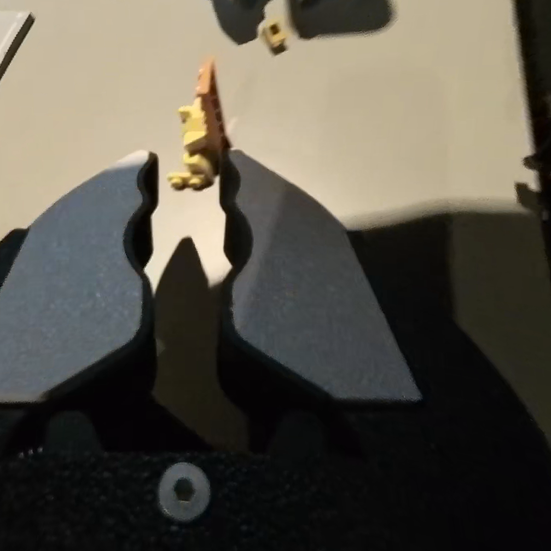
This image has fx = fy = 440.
**Question:** distance from camera to point column 482, row 149? Tell me briefly.
**Answer:** 186 millimeters from the camera.

**Question:** Please report the distance between the lens and point column 24, row 330. Tell me briefly.
**Answer:** Close to 68 millimeters.

**Question:** how far away is point column 363, row 406 from point column 482, row 149
Tell me briefly.
**Answer:** Straight line: 152 millimeters.

**Question:** is point column 97, row 111 nearer to camera compared to point column 363, row 406
**Answer:** No.

